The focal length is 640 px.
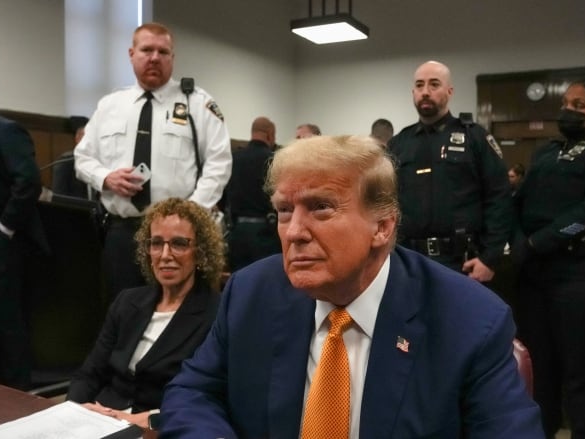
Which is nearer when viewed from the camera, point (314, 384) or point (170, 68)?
point (314, 384)

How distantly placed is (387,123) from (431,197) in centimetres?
247

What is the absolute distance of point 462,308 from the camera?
113cm

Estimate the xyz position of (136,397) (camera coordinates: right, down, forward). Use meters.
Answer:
(-0.46, 0.53, 1.91)

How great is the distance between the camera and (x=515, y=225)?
111 inches

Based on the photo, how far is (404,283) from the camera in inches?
46.6

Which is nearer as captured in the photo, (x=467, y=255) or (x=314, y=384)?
(x=314, y=384)

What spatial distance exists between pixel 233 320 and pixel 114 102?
173cm

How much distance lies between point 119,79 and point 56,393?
5.22m

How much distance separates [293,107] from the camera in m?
11.5

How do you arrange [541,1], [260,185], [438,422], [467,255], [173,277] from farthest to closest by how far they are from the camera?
[541,1] > [260,185] > [467,255] > [173,277] > [438,422]

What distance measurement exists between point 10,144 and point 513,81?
8318 millimetres

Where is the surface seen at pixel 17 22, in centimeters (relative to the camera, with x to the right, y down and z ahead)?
(-279, -200, 652)

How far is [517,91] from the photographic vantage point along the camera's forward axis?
31.7ft

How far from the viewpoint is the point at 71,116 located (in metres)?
7.23

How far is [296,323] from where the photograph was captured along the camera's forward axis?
3.97ft

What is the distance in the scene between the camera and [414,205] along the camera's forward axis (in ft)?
8.97

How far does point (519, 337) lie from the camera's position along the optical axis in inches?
116

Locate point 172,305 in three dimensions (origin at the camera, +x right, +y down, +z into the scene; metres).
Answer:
(-0.38, 0.27, 2.05)

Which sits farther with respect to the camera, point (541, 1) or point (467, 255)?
point (541, 1)

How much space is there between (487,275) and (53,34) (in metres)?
5.90

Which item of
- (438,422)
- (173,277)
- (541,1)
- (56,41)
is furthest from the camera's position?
(541,1)

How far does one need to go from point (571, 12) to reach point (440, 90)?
25.9 feet
